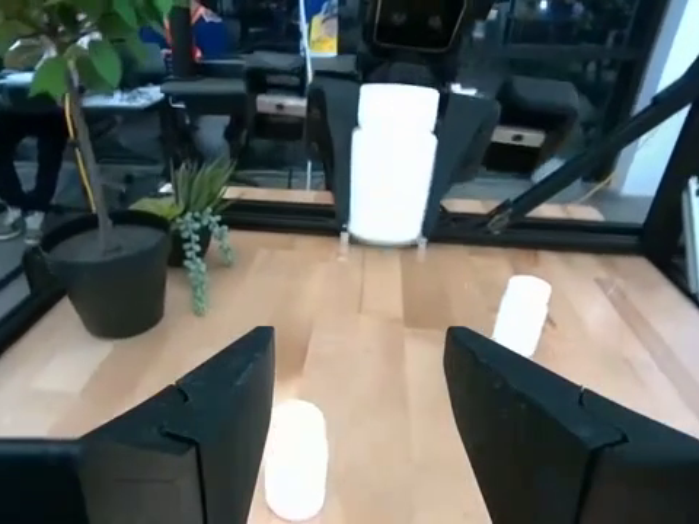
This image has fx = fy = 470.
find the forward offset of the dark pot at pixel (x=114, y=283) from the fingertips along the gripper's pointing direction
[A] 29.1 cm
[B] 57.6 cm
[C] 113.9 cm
[A]
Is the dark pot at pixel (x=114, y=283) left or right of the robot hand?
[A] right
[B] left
[B]
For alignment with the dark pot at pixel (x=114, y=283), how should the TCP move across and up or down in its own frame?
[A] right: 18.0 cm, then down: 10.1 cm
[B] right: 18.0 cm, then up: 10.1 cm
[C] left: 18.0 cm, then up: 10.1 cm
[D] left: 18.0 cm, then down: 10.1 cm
[D]
